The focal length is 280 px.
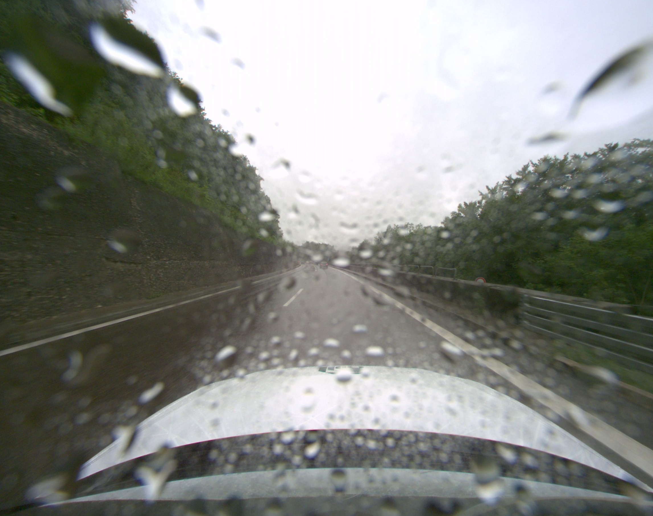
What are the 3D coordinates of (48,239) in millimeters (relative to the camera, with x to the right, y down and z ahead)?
(-7485, -484, 7791)

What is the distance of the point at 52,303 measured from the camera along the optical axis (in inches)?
289

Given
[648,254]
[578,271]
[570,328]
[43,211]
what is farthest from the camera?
[578,271]

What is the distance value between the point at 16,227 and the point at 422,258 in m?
34.7

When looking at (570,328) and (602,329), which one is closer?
(602,329)

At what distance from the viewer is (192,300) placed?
11.4 metres

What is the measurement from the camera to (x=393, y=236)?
58.0 m

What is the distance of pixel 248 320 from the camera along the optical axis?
7.22m

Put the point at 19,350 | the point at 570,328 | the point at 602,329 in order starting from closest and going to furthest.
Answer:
the point at 602,329 < the point at 570,328 < the point at 19,350

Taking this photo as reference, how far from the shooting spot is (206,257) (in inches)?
676

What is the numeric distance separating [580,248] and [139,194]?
81.4 ft

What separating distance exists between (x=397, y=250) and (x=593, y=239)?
127ft

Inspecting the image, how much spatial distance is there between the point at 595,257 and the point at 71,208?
26718mm

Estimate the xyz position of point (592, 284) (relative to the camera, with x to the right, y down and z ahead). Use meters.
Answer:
(16.14, 1.59, 16.03)

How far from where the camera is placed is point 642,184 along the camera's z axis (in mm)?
21855

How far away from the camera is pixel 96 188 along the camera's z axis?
32.9ft

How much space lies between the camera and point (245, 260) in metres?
25.1

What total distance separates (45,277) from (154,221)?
5.80 metres

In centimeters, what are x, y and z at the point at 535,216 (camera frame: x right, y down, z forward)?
(1783, -349, 2278)

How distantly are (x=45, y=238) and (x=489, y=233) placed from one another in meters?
27.9

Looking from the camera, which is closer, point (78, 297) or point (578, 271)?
point (78, 297)

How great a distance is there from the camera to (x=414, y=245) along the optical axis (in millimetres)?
46756

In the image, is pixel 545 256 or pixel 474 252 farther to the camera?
pixel 474 252
